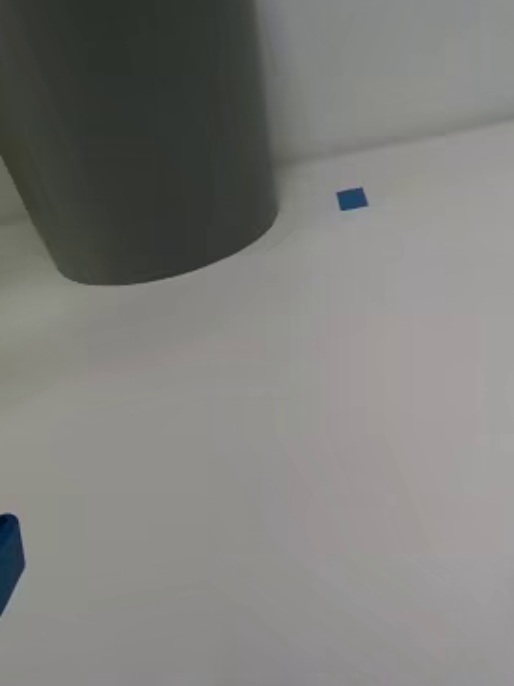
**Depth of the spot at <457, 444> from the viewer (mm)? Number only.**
264

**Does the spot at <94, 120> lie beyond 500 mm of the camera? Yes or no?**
no

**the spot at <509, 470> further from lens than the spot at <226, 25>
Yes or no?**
no

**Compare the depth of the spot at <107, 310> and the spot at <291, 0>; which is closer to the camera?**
spot at <107, 310>

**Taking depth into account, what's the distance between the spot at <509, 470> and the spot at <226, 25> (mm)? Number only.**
285

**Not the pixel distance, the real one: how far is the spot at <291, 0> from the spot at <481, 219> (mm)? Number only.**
231

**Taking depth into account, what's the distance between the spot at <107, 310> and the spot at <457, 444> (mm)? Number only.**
230

